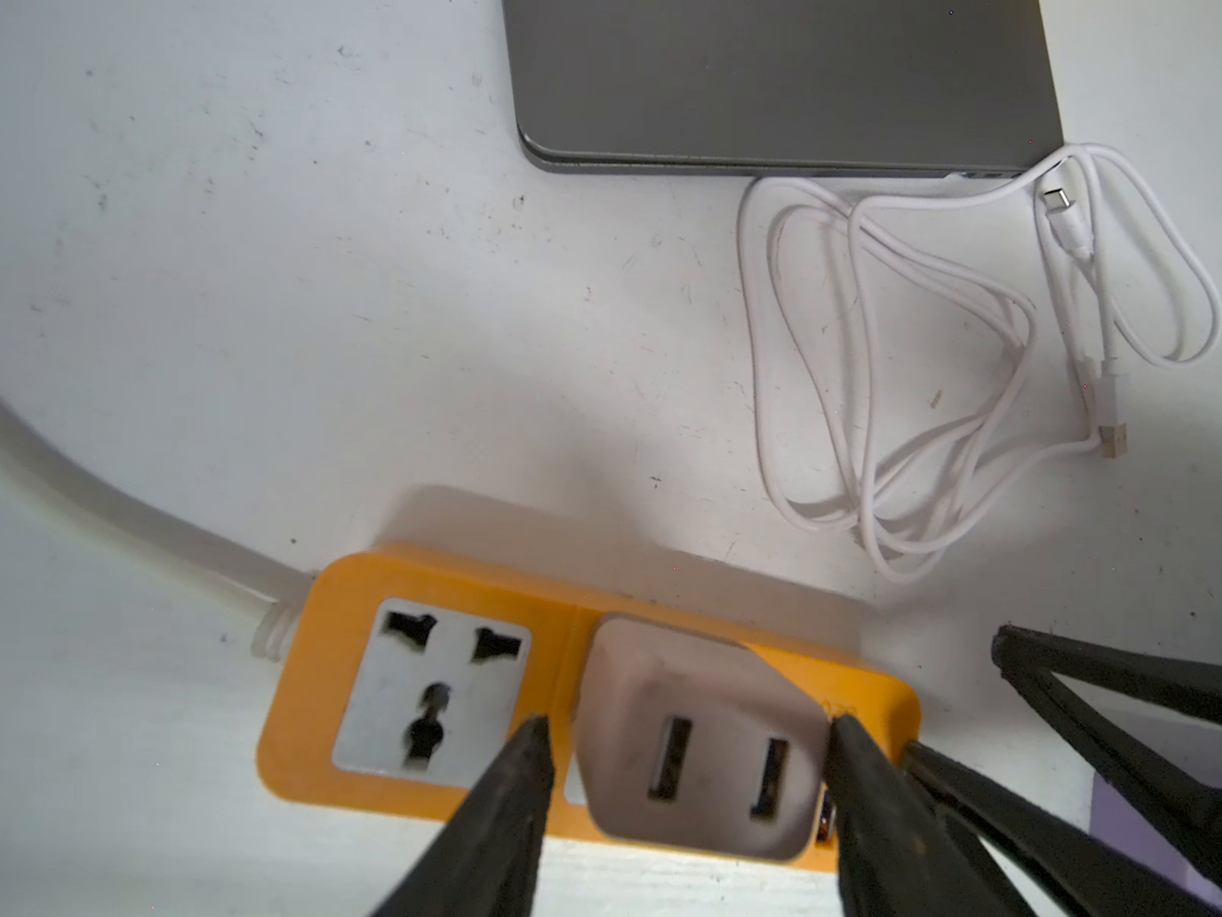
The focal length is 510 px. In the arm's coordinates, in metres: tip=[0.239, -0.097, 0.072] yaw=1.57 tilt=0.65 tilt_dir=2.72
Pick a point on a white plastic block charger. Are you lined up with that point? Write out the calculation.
White plastic block charger: at (696, 715)
Where the gripper would land, going straight down: (680, 740)
Gap right in the picture ~ -0.002 m
Gap up in the picture ~ 0.009 m
Picture right, in the arm's axes = (cos(yaw), sin(yaw)) = (cos(1.57), sin(1.57)) = (0.001, 1.000)
Picture up, in the arm's axes = (-sin(yaw), cos(yaw)) = (-1.000, 0.001)
Move = gap right * picture right + gap up * picture up = -0.002 * (0.001, 1.000) + 0.009 * (-1.000, 0.001) = (-0.009, -0.002) m
New position = tip + move = (0.239, -0.097) + (-0.009, -0.002) = (0.230, -0.099) m
Distance to move = sqrt((-0.009)**2 + (-0.002)**2) = 0.009 m
Lined up (within 0.02 m)? 0.009 < 0.02, so yes
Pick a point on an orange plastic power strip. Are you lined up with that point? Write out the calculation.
Orange plastic power strip: at (311, 674)
Where the gripper would land, going straight down: (680, 740)
Gap right in the picture ~ -0.071 m
Gap up in the picture ~ 0.008 m
Picture right, in the arm's axes = (cos(yaw), sin(yaw)) = (cos(1.57), sin(1.57)) = (0.001, 1.000)
Picture up, in the arm's axes = (-sin(yaw), cos(yaw)) = (-1.000, 0.001)
Move = gap right * picture right + gap up * picture up = -0.071 * (0.001, 1.000) + 0.008 * (-1.000, 0.001) = (-0.008, -0.071) m
New position = tip + move = (0.239, -0.097) + (-0.008, -0.071) = (0.231, -0.168) m
Distance to move = sqrt((-0.008)**2 + (-0.071)**2) = 0.071 m
Lined up (within 0.02 m)? 0.071 >= 0.02, so no
